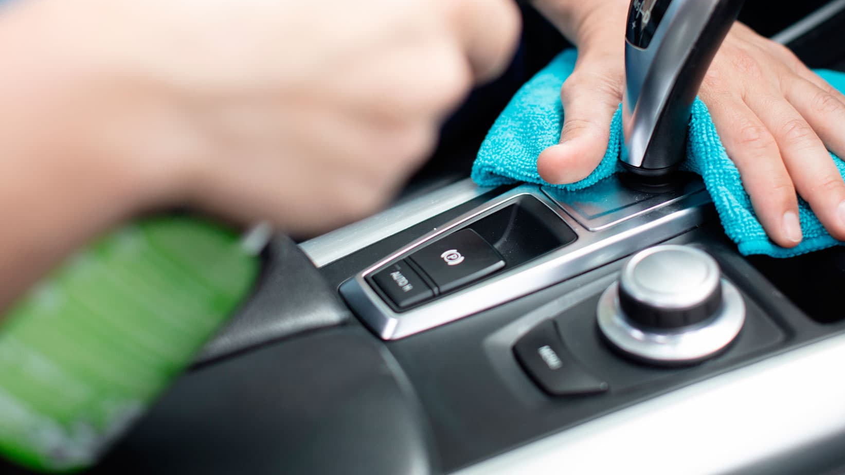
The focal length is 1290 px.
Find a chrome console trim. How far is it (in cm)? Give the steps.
Position in the image: (529, 271)
Edges: (355, 312), (710, 206)
Apparent size = √((710 − 355)² + (312 − 206)²) = 370 px
Physical size ≈ 15.1 cm
Distance = focal length × physical size ÷ apparent size = 1290 × 15.1 ÷ 370 = 52.6 cm
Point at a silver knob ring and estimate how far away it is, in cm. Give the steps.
Position in the image: (671, 339)
Edges: (600, 331), (742, 325)
Apparent size = √((742 − 600)² + (331 − 325)²) = 142 px
Physical size ≈ 5.3 cm
Distance = focal length × physical size ÷ apparent size = 1290 × 5.3 ÷ 142 = 48.1 cm
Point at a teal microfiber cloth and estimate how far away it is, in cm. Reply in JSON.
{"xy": [702, 157], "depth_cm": 54.4}
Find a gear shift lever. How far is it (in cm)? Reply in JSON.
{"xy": [679, 32], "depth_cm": 49.3}
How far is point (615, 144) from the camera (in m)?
0.562
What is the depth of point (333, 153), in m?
0.370
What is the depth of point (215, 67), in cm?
34.7
